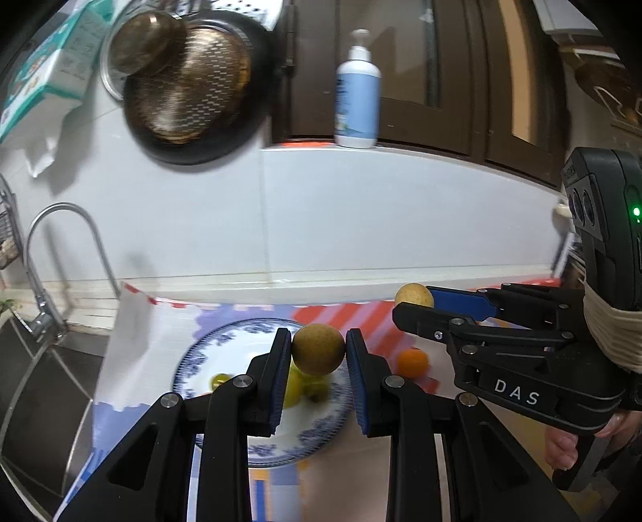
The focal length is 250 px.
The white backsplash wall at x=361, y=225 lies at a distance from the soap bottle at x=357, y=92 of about 0.192 m.
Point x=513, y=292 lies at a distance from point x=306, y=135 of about 0.342 m.
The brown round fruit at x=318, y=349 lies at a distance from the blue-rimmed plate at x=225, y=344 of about 0.244 m.
